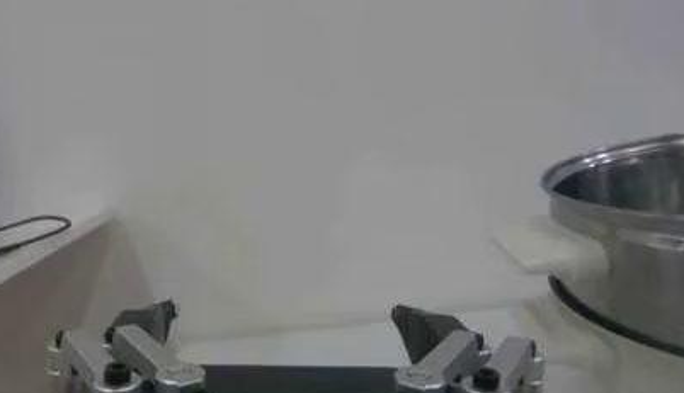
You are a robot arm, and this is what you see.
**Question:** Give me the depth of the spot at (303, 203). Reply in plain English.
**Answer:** Maybe 74.3 centimeters.

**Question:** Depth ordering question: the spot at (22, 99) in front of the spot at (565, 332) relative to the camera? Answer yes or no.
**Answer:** no

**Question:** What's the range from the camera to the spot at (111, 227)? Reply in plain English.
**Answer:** Estimated at 76.2 centimeters.

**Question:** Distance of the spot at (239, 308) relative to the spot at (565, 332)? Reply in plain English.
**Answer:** Looks like 48.2 centimeters.

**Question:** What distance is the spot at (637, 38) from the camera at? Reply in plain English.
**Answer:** 69.4 centimeters or so.

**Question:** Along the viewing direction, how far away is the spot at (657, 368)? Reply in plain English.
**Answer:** Approximately 33.7 centimeters.

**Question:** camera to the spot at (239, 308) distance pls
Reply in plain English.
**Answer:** About 76.8 centimeters from the camera.

